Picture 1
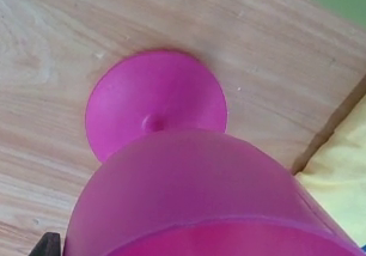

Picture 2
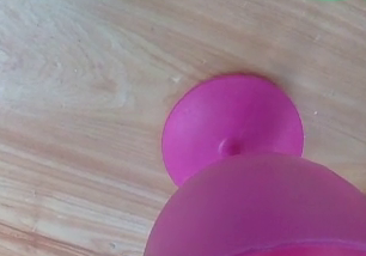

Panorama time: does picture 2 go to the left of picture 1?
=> yes
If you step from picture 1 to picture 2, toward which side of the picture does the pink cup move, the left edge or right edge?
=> right edge
